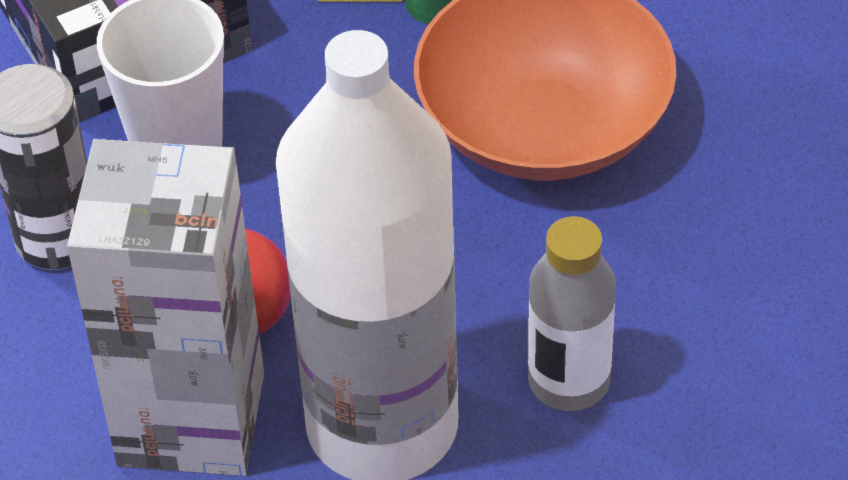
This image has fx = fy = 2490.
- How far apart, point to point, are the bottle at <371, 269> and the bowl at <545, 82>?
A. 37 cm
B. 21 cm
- A
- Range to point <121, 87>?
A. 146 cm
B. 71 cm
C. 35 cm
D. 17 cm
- A
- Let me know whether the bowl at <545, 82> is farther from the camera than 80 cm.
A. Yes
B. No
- A
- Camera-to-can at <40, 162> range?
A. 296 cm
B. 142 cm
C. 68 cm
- B
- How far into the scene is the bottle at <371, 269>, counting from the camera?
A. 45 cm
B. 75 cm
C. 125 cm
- C
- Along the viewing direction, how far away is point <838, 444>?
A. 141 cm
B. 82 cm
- A
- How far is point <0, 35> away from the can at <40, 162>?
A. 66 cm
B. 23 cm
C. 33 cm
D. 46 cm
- B
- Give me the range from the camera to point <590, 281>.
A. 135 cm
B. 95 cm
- A
